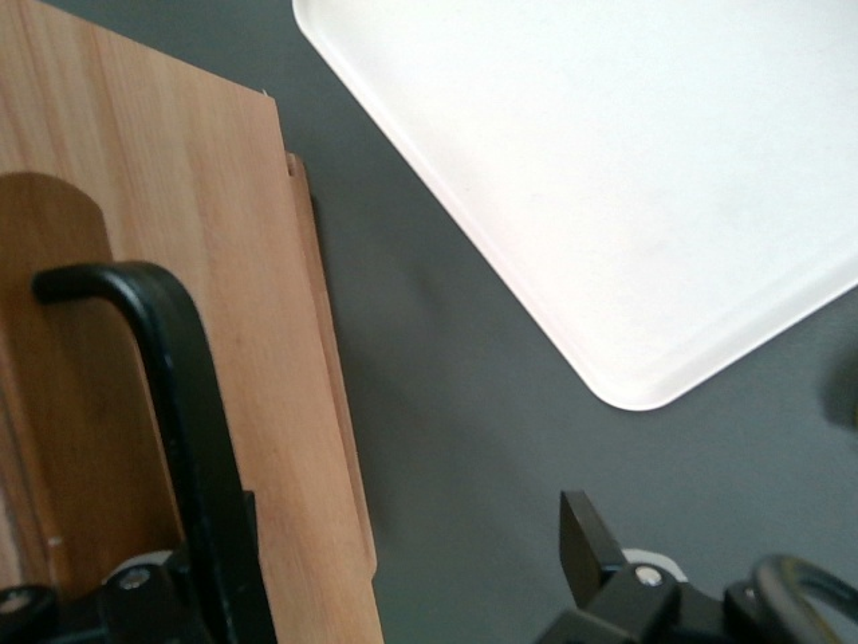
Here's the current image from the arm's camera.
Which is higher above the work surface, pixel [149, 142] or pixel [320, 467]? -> Pixel [149, 142]
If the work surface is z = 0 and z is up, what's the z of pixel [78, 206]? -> Approx. 25.1 centimeters
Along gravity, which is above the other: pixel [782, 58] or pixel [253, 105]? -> Pixel [253, 105]
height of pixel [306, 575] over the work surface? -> Approx. 19.9 centimeters
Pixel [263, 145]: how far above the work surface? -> Approx. 15.8 centimeters
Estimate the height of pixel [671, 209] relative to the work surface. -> Approx. 0.0 centimeters
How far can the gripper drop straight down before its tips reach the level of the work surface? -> Approx. 21.8 centimeters
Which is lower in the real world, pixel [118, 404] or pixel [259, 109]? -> Pixel [259, 109]
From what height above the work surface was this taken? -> Approx. 34.9 centimeters
